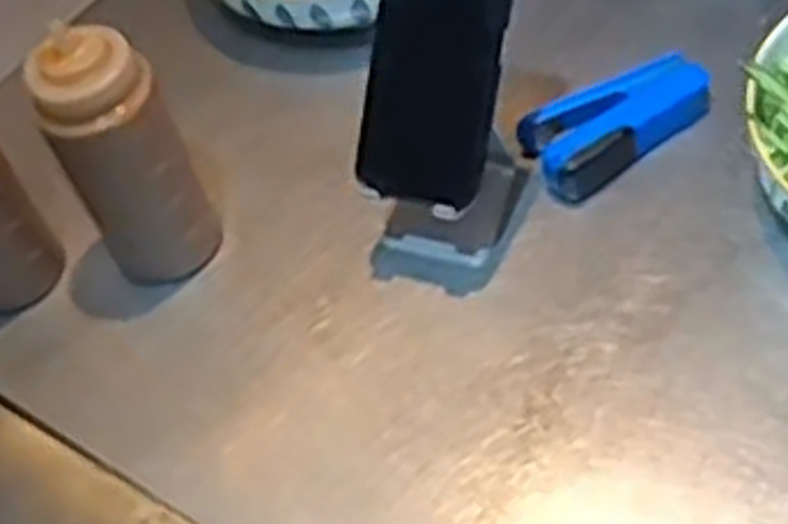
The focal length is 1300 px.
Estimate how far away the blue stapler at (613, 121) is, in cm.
82.3
